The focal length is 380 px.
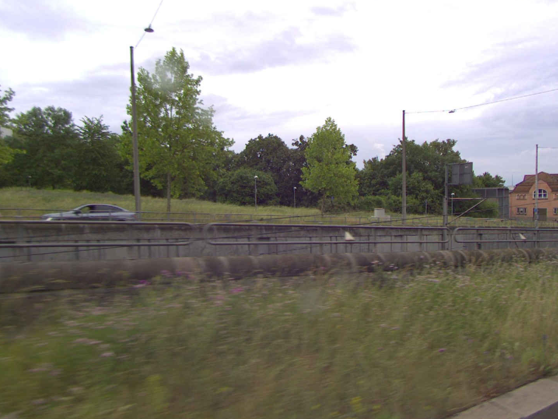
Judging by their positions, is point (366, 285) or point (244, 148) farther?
point (244, 148)

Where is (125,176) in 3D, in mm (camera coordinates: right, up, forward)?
(-23437, 4865, 58584)

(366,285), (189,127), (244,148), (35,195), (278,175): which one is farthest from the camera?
(244,148)

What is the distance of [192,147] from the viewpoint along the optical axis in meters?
31.9

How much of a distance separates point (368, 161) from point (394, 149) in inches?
213

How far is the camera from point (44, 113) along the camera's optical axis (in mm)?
54126

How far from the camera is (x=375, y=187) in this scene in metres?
71.2

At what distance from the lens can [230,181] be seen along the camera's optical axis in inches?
2164

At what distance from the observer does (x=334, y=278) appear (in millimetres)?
5450

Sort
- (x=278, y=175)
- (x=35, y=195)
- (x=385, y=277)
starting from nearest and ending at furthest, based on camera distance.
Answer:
(x=385, y=277) → (x=35, y=195) → (x=278, y=175)

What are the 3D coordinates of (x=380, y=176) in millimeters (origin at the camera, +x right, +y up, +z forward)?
(19175, 6037, 72326)

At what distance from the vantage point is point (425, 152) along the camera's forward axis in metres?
69.4

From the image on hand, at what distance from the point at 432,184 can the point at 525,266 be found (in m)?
67.1

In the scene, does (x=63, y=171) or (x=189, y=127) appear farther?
(x=63, y=171)

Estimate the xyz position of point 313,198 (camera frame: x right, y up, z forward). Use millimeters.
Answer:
(5165, 1559, 57909)

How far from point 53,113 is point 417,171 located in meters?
58.1

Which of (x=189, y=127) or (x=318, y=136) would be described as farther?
(x=318, y=136)

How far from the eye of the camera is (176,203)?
41.3 meters

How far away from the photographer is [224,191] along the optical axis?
5221 cm

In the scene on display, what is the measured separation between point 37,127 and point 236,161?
2902 cm

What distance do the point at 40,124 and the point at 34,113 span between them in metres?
2.36

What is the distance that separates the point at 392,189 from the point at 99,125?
47541 millimetres

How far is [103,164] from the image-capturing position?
54.9m
